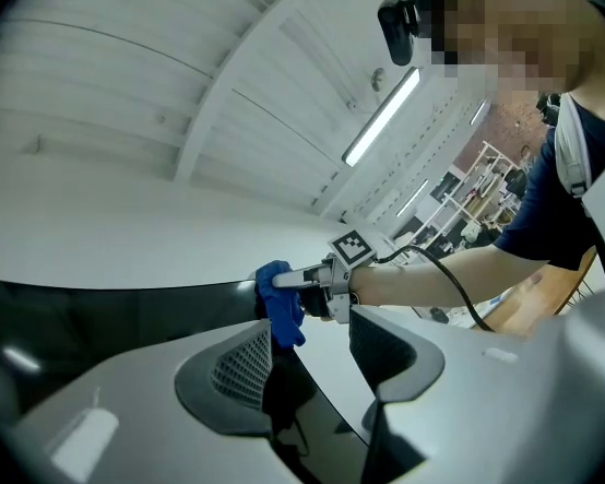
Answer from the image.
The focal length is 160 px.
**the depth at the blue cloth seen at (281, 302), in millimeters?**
The blue cloth seen at (281, 302) sits about 276 millimeters away.

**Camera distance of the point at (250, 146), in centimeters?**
Roughly 120.6 centimeters.

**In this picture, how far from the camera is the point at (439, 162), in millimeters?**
It's 3422 millimeters away.

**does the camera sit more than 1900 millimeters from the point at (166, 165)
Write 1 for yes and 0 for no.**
0

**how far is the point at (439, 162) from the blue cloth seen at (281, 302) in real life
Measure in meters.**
Looks like 5.459 meters.

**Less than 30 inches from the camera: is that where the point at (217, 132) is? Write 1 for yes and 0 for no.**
0

